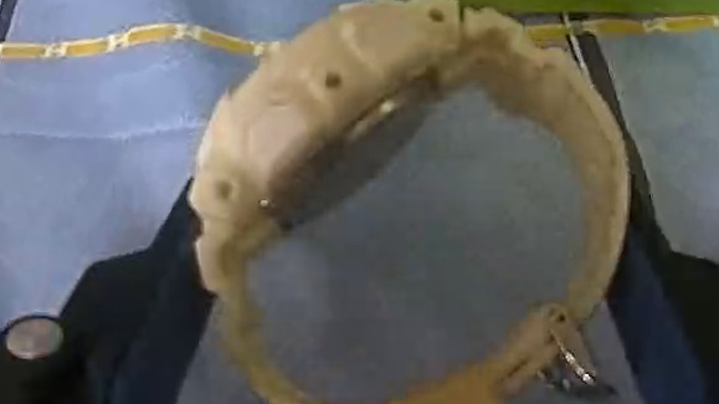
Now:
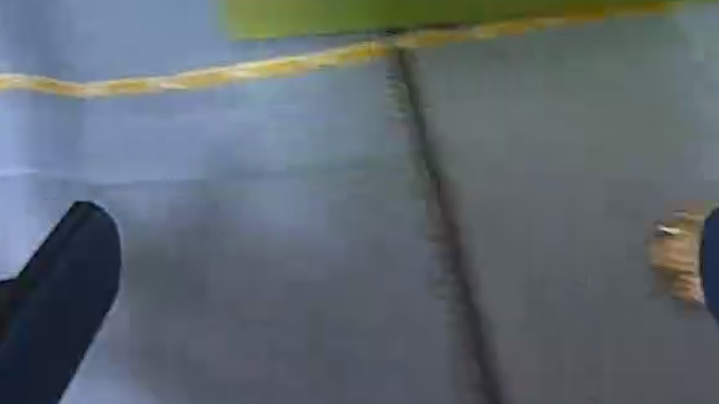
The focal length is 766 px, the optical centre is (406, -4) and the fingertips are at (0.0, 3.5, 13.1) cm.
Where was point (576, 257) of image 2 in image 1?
out of view
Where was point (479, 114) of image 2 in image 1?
[661, 102]
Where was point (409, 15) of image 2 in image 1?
[593, 1]
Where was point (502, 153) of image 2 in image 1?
[681, 141]
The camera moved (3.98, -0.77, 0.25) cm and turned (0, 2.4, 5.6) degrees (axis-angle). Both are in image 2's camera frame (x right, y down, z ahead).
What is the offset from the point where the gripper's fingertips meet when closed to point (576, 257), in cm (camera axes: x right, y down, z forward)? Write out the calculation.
In image 1: out of view, so can't triangulate
Estimated depth ≈ 15.7 cm
Right of the camera ≈ 3.7 cm
Down from the camera ≈ 5.7 cm
From the fingertips = (right, down, depth) - fingertips = (3.7, 5.7, 15.7) - (0.0, 3.5, 13.1) = (3.7, 2.2, 2.6) cm
Between the fingers? no
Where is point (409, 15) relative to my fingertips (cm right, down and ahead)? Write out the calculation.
In image 1: (593, 1)
Lens distortion: small
Corrected for the turn = (593, 1) rotated by (0, -2.4, -5.6) degrees = (559, -16)
Parallax in x = 559 - 409 = 150 px
Pixels from centre = 559 - 406 = 153 px
Depth = (focal length · move right - pixels from centre · move ahead) / parallax = (766 · 3.98 - 153 · 0.25) / 150 = (3048.68 - 38.25) / 150 = 3010.43 / 150 = 20.1 cm
Right of the camera = (x - centre x) · depth / focal length = (409 - 406) · 20.1 / 766 = 0.1 cm
Down from the camera = (y - centre y) · depth / focal length = (15 - (-4)) · 20.1 / 766 = 0.5 cm
From the fingertips = (right, down, depth) - fingertips = (0.1, 0.5, 20.1) - (0.0, 3.5, 13.1) = (0.1, -3.0, 7.0) cm
Between the fingers? no
